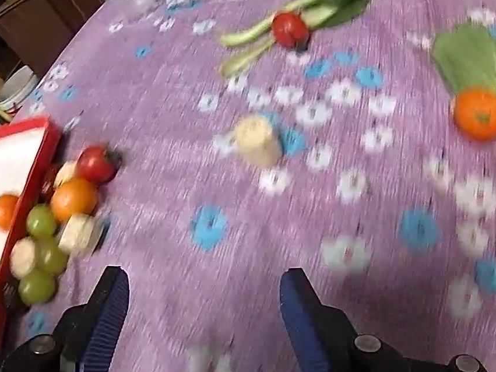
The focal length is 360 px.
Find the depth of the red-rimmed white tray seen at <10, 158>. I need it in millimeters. That's 351 millimeters.
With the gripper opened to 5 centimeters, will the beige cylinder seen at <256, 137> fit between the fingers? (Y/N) Y.
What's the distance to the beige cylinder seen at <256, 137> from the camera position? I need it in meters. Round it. Looks like 0.21 meters.
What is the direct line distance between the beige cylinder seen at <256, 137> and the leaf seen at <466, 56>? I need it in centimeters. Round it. Approximately 17 centimeters.
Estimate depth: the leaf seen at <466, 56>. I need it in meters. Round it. The camera is 0.19 meters from the leaf seen at <466, 56>.
